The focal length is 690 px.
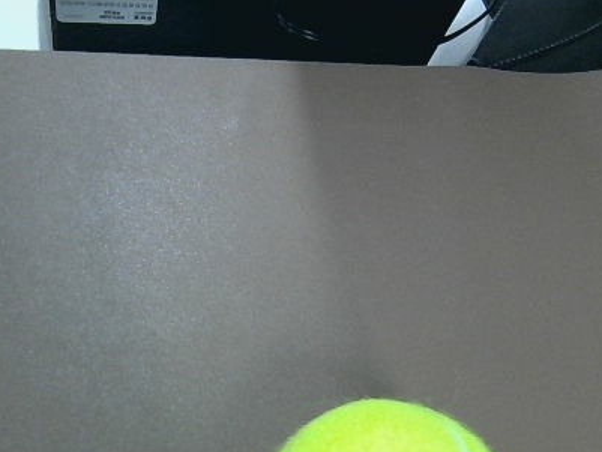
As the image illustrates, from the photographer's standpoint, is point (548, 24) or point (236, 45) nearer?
point (236, 45)

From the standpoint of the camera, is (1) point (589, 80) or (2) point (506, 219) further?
(1) point (589, 80)

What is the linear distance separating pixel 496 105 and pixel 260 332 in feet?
0.517

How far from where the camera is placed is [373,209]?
0.907 ft

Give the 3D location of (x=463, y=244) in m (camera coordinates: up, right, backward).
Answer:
(-0.007, 0.065, -0.280)

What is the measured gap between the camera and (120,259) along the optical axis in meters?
0.240

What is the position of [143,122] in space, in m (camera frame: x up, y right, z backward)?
(0.040, -0.061, -0.268)

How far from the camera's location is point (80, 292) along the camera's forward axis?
231 millimetres

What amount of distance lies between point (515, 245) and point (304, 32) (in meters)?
0.165

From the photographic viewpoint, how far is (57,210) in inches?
9.54

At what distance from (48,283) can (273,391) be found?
0.084 metres

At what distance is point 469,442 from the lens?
179 mm

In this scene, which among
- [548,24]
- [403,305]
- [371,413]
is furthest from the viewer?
[548,24]

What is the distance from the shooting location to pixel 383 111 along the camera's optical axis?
0.301m

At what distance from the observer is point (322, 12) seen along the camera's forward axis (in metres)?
0.368

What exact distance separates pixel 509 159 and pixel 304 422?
15.1 cm

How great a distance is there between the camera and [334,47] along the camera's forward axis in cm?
38.7

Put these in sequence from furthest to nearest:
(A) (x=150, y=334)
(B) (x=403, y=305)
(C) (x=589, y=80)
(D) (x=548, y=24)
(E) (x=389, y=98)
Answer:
(D) (x=548, y=24)
(C) (x=589, y=80)
(E) (x=389, y=98)
(B) (x=403, y=305)
(A) (x=150, y=334)

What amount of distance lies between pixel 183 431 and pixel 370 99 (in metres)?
0.161

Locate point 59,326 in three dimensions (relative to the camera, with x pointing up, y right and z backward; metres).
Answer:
(-0.033, -0.080, -0.224)

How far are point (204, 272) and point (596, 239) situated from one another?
0.553ft

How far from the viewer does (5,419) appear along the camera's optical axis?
206 millimetres
